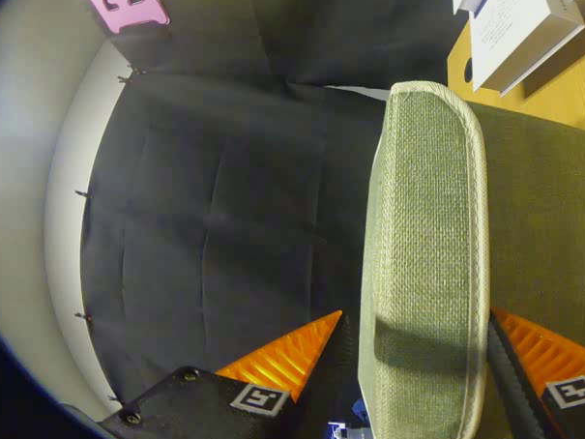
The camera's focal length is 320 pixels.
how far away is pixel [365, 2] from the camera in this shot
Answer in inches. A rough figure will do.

22 inches

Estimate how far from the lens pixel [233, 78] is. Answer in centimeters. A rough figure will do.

115 centimeters

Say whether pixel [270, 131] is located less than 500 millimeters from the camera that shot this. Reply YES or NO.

NO

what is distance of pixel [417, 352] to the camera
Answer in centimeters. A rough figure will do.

11 centimeters

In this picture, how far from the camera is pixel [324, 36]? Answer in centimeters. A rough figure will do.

74 centimeters

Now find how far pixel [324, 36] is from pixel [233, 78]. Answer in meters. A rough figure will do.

0.52 meters

